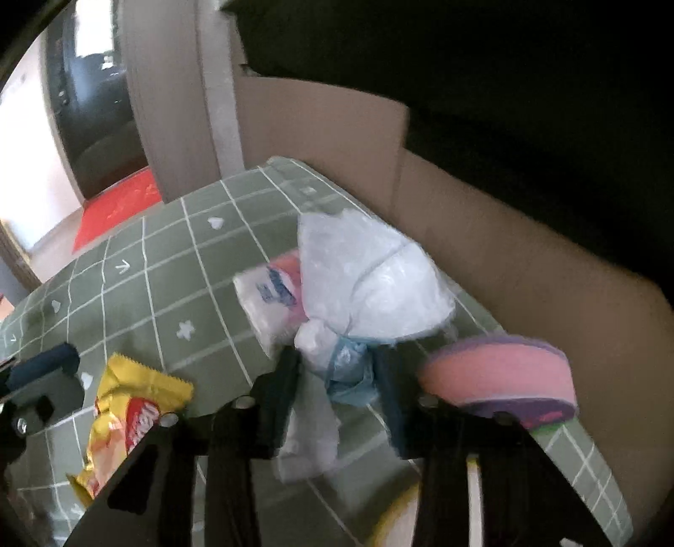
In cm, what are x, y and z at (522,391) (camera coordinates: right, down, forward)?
(6.9, 3.9, 7.2)

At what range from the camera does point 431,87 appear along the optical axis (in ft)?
0.40

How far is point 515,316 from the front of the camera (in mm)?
152

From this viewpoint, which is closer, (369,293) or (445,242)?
(369,293)

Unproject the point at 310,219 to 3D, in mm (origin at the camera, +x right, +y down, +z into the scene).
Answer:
(-12, -32, 125)

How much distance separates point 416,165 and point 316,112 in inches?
5.91

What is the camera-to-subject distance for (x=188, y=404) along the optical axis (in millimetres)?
118

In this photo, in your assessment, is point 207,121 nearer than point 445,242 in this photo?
No

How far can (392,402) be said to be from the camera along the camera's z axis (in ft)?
0.25

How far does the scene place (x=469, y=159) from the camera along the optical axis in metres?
0.13

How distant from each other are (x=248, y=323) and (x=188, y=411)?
6.7 cm

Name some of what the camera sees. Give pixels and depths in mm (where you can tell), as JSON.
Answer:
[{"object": "blue scrap", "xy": [350, 370], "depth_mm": 107}, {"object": "wrapper", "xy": [127, 412]}, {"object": "knotted white plastic bag", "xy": [371, 278], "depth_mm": 116}]

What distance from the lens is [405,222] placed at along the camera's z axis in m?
0.22

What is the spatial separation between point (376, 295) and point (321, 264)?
2.9 cm

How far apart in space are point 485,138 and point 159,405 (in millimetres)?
235

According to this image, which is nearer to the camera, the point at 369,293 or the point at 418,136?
the point at 369,293

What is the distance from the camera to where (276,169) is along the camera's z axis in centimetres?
28.0

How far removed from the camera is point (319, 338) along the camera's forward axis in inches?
4.34
